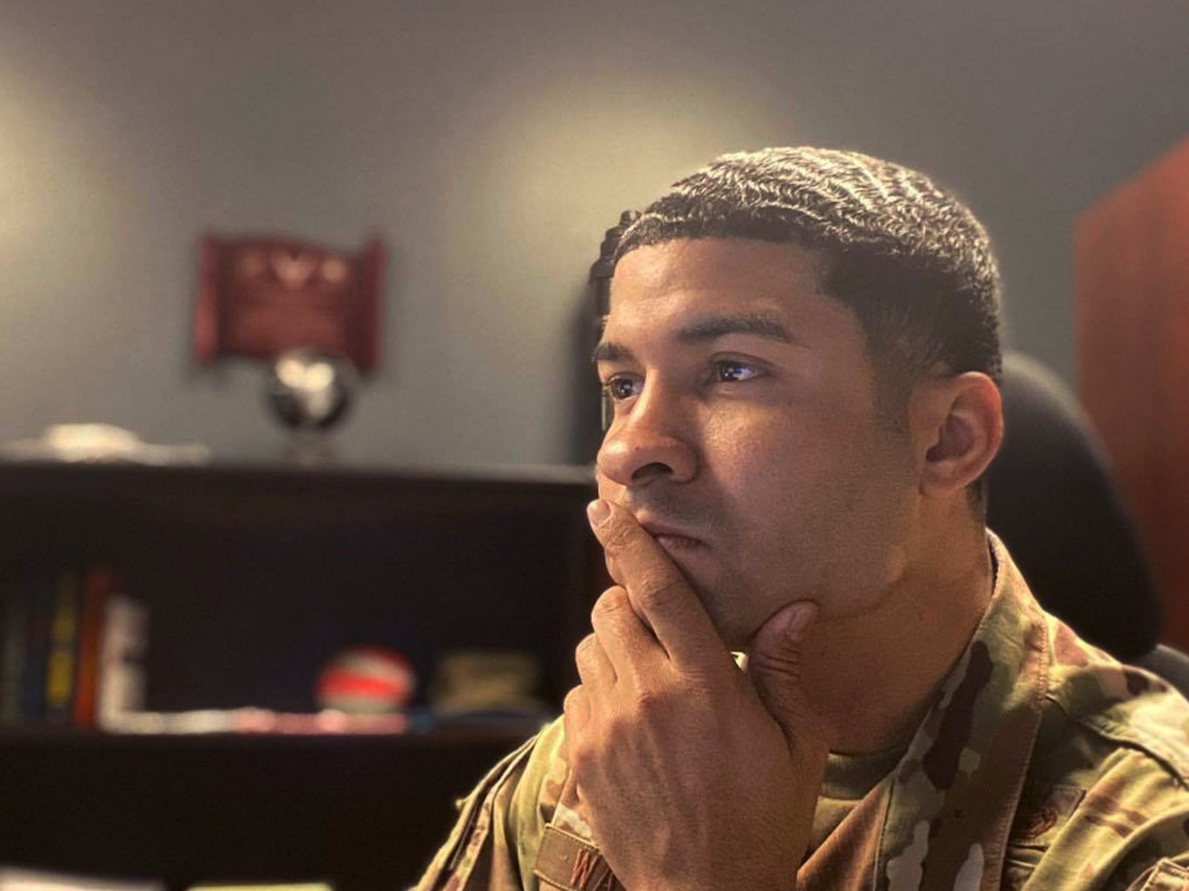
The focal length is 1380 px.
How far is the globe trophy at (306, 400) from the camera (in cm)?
168.8
